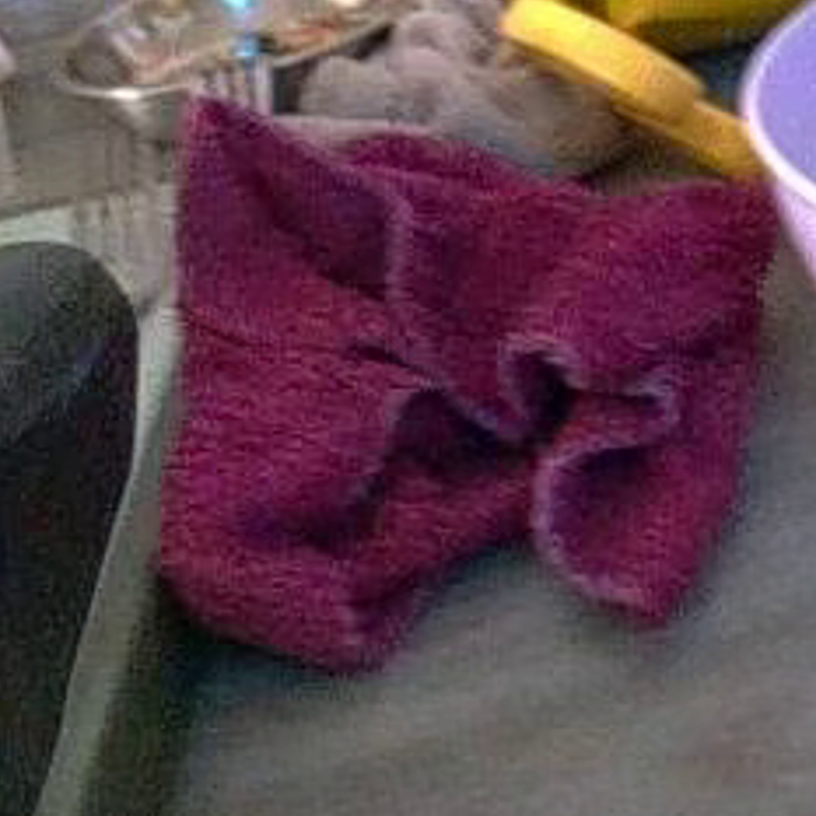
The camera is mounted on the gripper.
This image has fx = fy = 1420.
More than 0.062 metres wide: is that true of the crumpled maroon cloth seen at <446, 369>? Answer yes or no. Yes
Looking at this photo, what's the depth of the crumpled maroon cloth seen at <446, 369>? It's 24.1 centimetres away.
